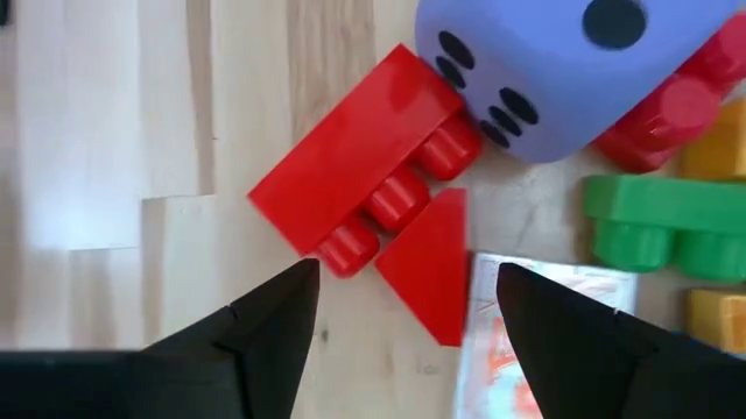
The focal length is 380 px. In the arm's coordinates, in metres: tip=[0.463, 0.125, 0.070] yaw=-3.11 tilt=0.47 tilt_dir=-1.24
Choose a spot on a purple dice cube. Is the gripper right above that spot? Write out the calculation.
Purple dice cube: pixel (571, 70)
Where the gripper would land: (416, 267)
Offset right in the image ~ 0.047 m
Offset up in the image ~ 0.059 m
Image right, in the arm's axes = (cos(yaw), sin(yaw)) = (cos(-3.11), sin(-3.11)) = (-1.000, -0.032)
Image up, in the arm's axes = (-sin(yaw), cos(yaw)) = (0.032, -1.000)
Move = offset right * image right + offset up * image up = 0.047 * (-1.000, -0.032) + 0.059 * (0.032, -1.000) = (-0.045, -0.061) m
Target = tip + move = (0.463, 0.125) + (-0.045, -0.061) = (0.418, 0.064) m
Distance to move = sqrt((-0.045)**2 + (-0.061)**2) = 0.076 m
Lined up (within 0.02 m)? 0.076 >= 0.02, so no
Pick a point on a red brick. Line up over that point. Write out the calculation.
Red brick: pixel (361, 165)
Where the gripper would land: (416, 267)
Offset right in the image ~ -0.023 m
Offset up in the image ~ 0.043 m
Image right, in the arm's axes = (cos(yaw), sin(yaw)) = (cos(-3.11), sin(-3.11)) = (-1.000, -0.032)
Image up, in the arm's axes = (-sin(yaw), cos(yaw)) = (0.032, -1.000)
Move = offset right * image right + offset up * image up = -0.023 * (-1.000, -0.032) + 0.043 * (0.032, -1.000) = (0.024, -0.042) m
Target = tip + move = (0.463, 0.125) + (0.024, -0.042) = (0.487, 0.083) m
Distance to move = sqrt(0.024**2 + (-0.042)**2) = 0.048 m
Already lined up (within 0.02 m)? 0.048 >= 0.02, so no
